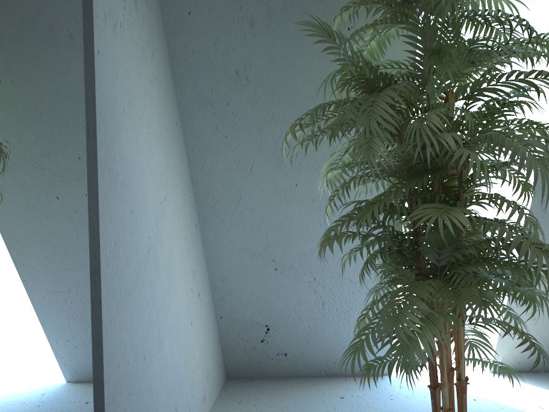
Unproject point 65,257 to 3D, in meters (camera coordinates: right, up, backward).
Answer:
(-0.52, -0.13, -1.33)

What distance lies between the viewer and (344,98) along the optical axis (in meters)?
2.08

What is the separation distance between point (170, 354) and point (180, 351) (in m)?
0.17

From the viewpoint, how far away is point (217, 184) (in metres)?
2.82

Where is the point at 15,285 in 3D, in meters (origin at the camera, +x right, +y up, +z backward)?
(-0.53, -0.16, -1.09)

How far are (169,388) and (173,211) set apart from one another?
2.48 ft

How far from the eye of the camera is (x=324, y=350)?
11.5 feet

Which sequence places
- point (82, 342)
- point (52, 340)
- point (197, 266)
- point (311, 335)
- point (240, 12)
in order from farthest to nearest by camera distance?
point (311, 335) → point (197, 266) → point (240, 12) → point (82, 342) → point (52, 340)

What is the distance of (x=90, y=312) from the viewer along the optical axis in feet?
4.79

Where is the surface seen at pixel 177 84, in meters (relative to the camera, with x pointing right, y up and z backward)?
(-0.46, 0.57, -2.52)

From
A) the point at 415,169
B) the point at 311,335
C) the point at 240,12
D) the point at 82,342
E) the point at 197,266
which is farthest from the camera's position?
the point at 311,335

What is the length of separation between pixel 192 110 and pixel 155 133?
0.47 metres

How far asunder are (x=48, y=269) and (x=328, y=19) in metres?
1.65

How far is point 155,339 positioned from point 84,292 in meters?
0.65

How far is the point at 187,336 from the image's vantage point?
101 inches

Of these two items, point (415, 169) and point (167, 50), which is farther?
point (167, 50)

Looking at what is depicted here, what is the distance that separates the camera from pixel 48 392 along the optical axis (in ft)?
3.96

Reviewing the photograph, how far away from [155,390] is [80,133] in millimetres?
1035

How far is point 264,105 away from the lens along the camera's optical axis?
2.57m

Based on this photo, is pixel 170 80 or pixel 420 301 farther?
pixel 170 80

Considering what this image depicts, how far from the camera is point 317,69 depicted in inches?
97.1

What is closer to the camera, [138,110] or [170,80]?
[138,110]

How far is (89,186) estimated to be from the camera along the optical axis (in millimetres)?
1502
